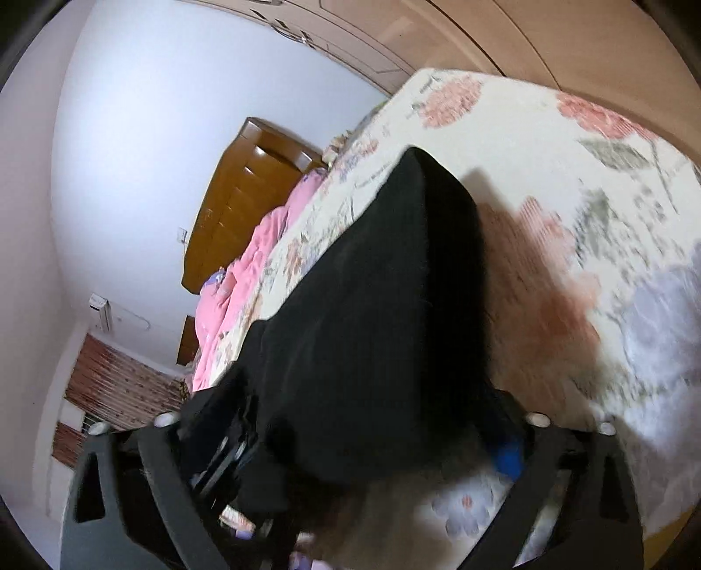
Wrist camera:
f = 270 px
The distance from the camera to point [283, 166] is 1.6 meters.
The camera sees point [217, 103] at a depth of 1.3 meters.
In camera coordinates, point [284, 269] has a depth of 0.5 meters.
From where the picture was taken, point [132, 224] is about 1.8 meters away.
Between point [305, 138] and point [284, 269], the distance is 1.5 meters.
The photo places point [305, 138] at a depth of 1.6 meters.
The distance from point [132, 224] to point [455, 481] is 2.9 meters.
